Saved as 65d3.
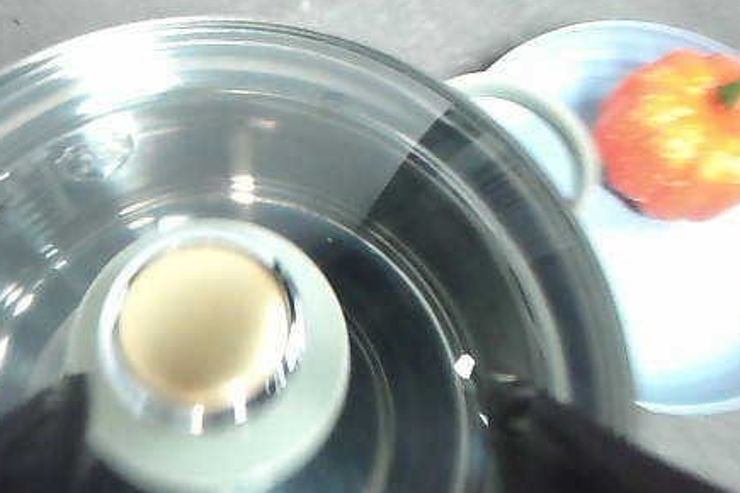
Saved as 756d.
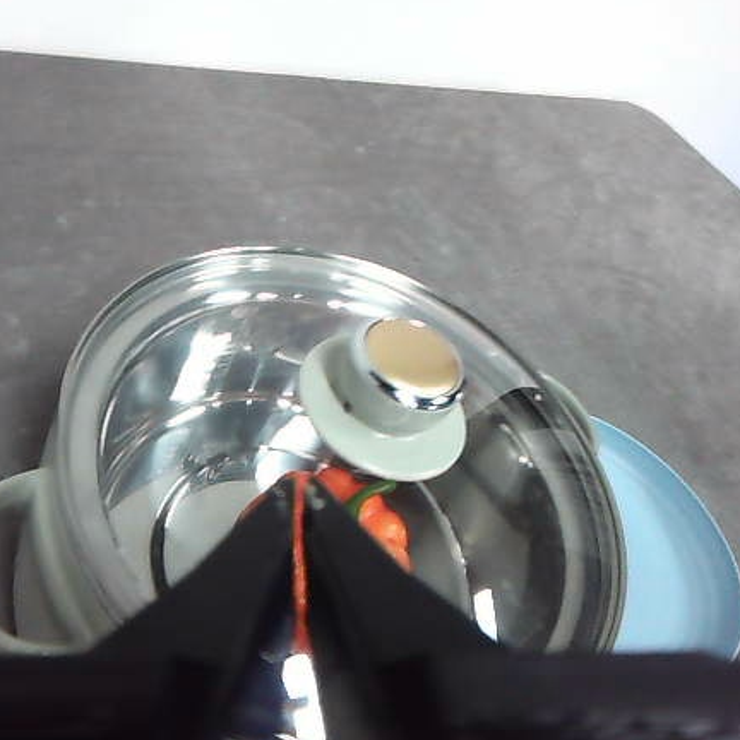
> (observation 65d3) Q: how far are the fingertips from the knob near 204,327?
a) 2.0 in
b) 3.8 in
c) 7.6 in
a)
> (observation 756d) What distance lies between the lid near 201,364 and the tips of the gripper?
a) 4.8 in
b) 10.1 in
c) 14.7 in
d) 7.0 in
b)
